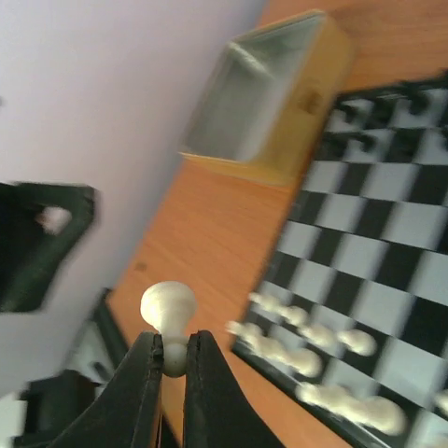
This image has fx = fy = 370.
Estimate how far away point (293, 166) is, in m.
0.39
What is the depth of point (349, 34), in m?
0.39
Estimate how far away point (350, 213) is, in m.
0.29
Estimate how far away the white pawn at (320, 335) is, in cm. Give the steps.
Physical size ≈ 2.1 cm
Edge pixels: (307, 327), (332, 343)
Size in pixels = √((332 − 307)² + (343 − 327)²) = 30 px
Depth = focal length × physical size / size in pixels = 370 × 2.1 / 30 = 25.9 cm
